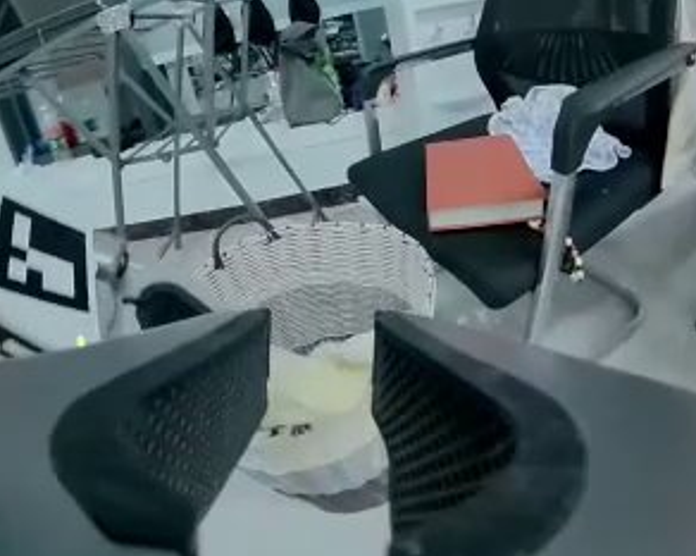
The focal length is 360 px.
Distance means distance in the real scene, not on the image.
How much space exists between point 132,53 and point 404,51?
120.3 centimetres

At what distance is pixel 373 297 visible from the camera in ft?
2.33

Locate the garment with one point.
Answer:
[320,399]

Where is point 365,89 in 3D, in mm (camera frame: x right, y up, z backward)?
(44, 395, -701)

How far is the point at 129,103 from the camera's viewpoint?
153.6 centimetres

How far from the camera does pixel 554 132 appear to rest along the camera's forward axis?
33.2 centimetres

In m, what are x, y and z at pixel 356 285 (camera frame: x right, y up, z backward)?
(0.016, -0.014, -0.707)

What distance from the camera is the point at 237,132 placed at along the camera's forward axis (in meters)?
1.35

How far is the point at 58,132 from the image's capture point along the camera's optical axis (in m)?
1.44

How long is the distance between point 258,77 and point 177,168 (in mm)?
614

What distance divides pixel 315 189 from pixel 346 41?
0.80 meters

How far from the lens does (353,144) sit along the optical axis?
1.33 meters

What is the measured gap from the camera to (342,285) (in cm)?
71.4

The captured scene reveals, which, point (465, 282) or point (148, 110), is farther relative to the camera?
point (148, 110)

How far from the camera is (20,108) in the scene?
4.639 feet

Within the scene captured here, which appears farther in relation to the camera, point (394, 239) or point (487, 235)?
point (394, 239)

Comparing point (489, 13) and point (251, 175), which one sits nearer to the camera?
point (489, 13)

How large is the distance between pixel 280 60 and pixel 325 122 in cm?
30.5
